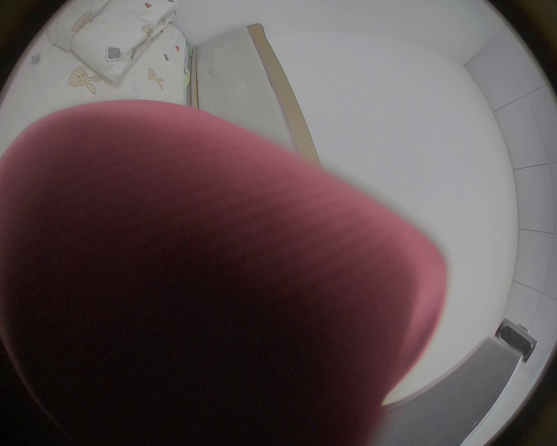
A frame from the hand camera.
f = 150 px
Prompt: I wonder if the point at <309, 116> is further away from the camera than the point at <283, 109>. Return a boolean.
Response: true

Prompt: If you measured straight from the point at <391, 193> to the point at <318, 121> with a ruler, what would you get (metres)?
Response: About 0.436 m, straight-line.

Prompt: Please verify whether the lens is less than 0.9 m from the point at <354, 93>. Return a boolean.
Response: true

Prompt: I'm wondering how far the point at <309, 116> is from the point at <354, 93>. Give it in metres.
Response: They're about 0.287 m apart.

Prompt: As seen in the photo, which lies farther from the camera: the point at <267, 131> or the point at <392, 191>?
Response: The point at <392, 191> is deeper.

